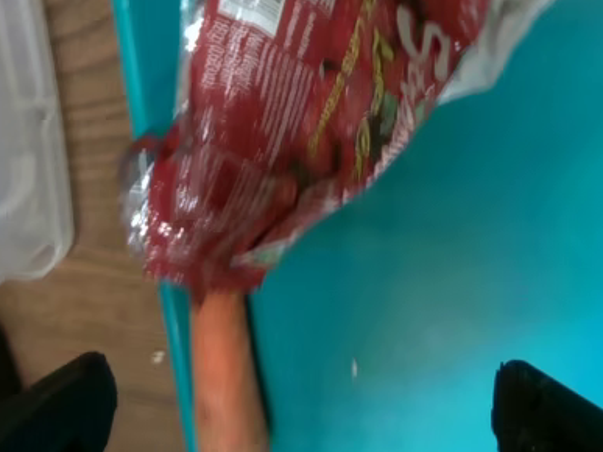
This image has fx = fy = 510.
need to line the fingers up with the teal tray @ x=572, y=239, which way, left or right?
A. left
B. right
B.
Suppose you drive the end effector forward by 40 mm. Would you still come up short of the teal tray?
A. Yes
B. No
A.
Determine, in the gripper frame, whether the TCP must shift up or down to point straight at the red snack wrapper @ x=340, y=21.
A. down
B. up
B.
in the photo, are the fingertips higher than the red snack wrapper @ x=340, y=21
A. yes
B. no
B.
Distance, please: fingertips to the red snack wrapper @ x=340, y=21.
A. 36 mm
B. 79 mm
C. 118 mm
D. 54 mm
B.
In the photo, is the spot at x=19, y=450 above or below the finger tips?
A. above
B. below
B.
